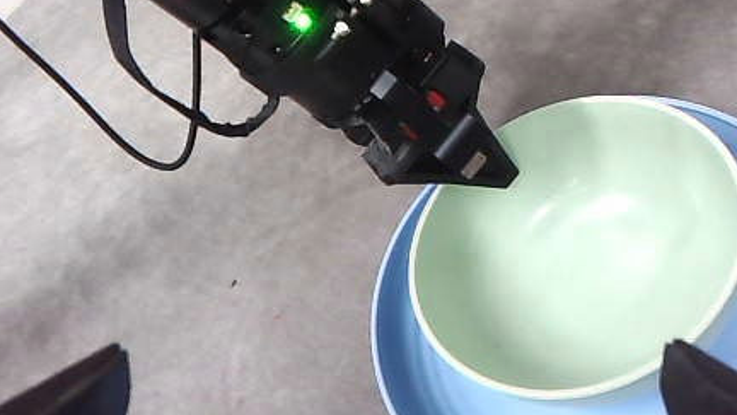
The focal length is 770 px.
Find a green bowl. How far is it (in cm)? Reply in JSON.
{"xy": [555, 282], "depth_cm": 35.2}
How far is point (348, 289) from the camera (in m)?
0.41
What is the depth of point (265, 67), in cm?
28.5
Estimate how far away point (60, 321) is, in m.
0.49
